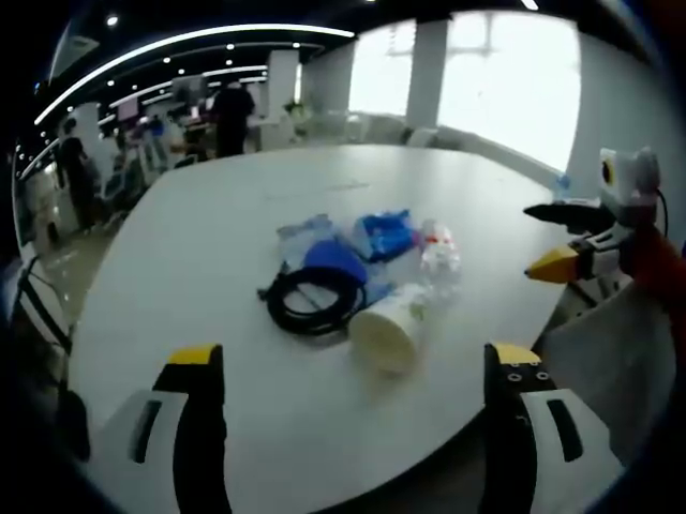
Input: Between the spot at (431, 405) and the cluttered table @ (214, 236), how far is it? (in m)
Output: Roughly 0.433 m.
Input: Compare the depth of the spot at (451, 80) and the cluttered table @ (214, 236); which is closer to the camera?
Output: Pretty sure it's the cluttered table @ (214, 236).
Input: I'd like the distance from the camera to the spot at (185, 200). (in m)
Output: It's roughly 0.507 m from the lens.
Input: If I drew a straight line from the spot at (413, 307) to the spot at (451, 80), how long would it be? (in m)
Output: Estimated: 3.100 m.
Input: Please give distance of the spot at (477, 387) from the spot at (304, 258). (in m)
Output: Best guess: 0.288 m.
Input: How far back from the lens is the spot at (187, 115)? (in m)
Output: 2.067 m or so.
Input: i need the depth for the spot at (477, 387)
(in m)
Output: Somewhere near 0.187 m.
Input: Which one is less deep in the scene, the spot at (431, 405) or the spot at (304, 258)?
Output: It looks like the spot at (431, 405) is nearer.
